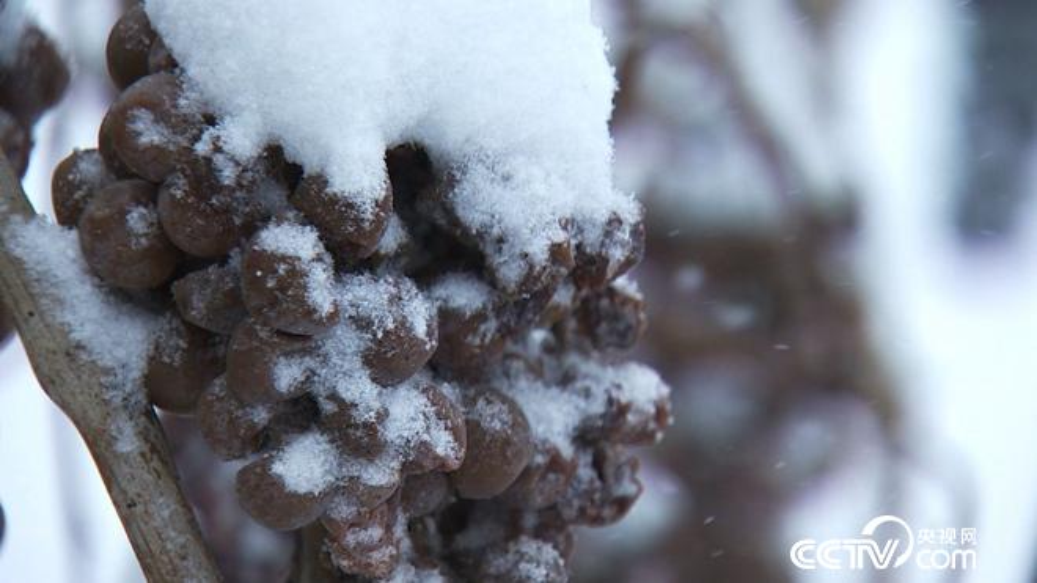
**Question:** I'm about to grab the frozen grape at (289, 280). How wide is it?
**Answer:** 1.2 centimetres

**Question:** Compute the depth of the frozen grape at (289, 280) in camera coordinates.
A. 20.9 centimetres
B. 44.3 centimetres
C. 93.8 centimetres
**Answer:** A

